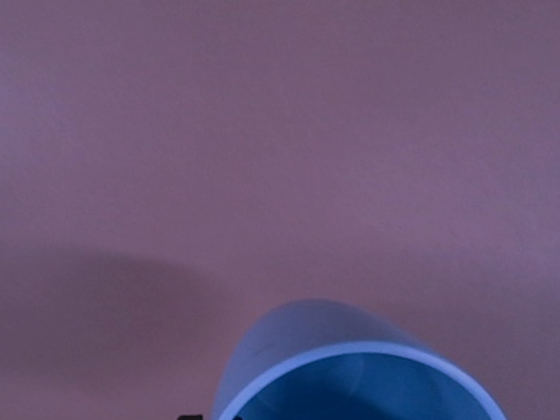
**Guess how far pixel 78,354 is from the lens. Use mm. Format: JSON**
{"result_mm": 309}

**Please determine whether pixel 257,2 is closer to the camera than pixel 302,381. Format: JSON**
{"result": false}

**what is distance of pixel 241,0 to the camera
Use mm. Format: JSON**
{"result_mm": 317}

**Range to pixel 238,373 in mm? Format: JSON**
{"result_mm": 153}

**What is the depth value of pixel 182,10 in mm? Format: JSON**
{"result_mm": 313}

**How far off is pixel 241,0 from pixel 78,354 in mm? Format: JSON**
{"result_mm": 219}

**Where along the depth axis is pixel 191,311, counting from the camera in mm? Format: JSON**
{"result_mm": 317}

